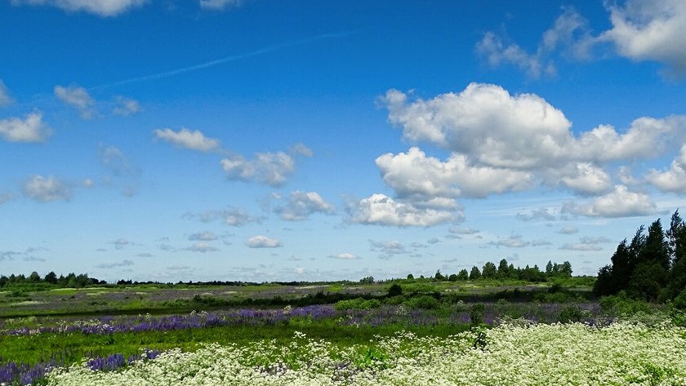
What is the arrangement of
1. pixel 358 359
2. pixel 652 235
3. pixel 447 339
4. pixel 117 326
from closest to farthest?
pixel 358 359 < pixel 447 339 < pixel 117 326 < pixel 652 235

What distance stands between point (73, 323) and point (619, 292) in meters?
38.9

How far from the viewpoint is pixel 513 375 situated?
1111cm

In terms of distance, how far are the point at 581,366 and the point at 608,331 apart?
7047 millimetres

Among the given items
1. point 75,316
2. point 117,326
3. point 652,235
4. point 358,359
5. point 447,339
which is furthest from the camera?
point 652,235

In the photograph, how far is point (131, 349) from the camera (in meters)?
21.1

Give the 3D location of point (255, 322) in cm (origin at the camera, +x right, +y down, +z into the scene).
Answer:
(-471, 706, 3083)

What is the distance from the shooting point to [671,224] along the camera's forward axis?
64.6m

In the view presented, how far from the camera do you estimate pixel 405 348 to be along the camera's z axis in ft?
58.1

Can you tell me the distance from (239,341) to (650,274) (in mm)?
36975

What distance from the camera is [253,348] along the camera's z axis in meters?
19.3

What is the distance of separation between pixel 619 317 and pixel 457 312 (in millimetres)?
9049

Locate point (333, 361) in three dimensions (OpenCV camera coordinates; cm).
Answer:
(-24, 468, 1562)

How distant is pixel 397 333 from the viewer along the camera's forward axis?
21528 millimetres

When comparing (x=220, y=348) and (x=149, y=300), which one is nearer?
(x=220, y=348)

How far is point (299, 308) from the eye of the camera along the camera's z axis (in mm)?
39270

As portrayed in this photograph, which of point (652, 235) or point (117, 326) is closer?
point (117, 326)

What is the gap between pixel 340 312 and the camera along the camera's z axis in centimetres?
3551

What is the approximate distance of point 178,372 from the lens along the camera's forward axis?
49.2 ft

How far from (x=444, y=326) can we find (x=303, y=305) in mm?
21223

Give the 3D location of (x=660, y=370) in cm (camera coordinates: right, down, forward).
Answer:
(611, 342, 1035)

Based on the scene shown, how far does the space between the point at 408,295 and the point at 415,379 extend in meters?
37.3

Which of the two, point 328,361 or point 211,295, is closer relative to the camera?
point 328,361
